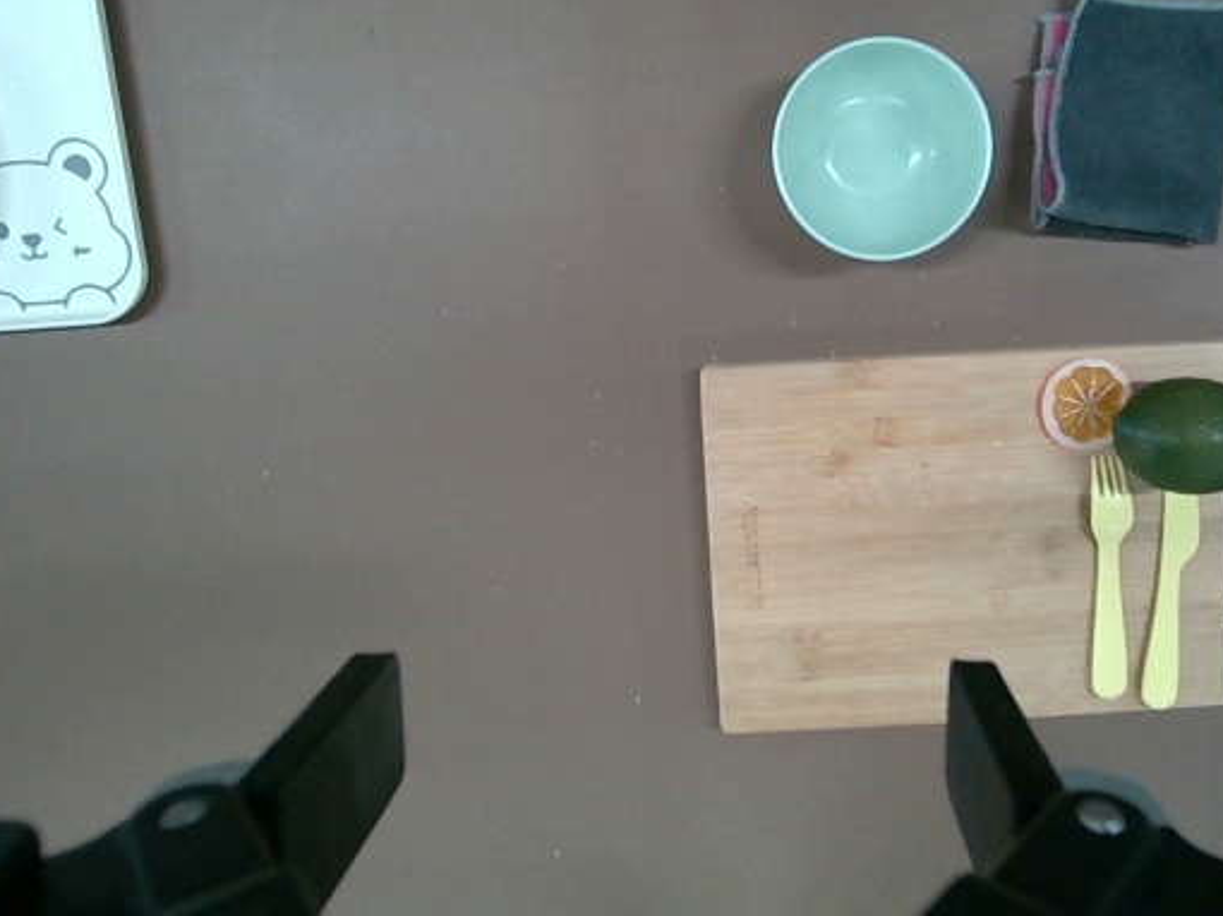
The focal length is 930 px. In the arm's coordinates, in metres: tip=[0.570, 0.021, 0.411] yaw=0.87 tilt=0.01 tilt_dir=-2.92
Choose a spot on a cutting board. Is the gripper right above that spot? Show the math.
Cutting board: at (931, 533)
Going straight down, the gripper lands at: (725, 370)
Offset right in the picture ~ 0.126 m
Offset up in the picture ~ -0.104 m
Picture right, in the arm's axes = (cos(yaw), sin(yaw)) = (cos(0.87), sin(0.87)) = (0.645, 0.764)
Picture up, in the arm's axes = (-sin(yaw), cos(yaw)) = (-0.764, 0.645)
Move = offset right * picture right + offset up * picture up = 0.126 * (0.645, 0.764) + (-0.104) * (-0.764, 0.645) = (0.161, 0.029) m
Goal = tip + move = (0.570, 0.021) + (0.161, 0.029) = (0.731, 0.050) m
Length of the move = sqrt(0.161**2 + 0.029**2) = 0.164 m
Lined up (within 0.02 m)? 0.164 >= 0.02, so no
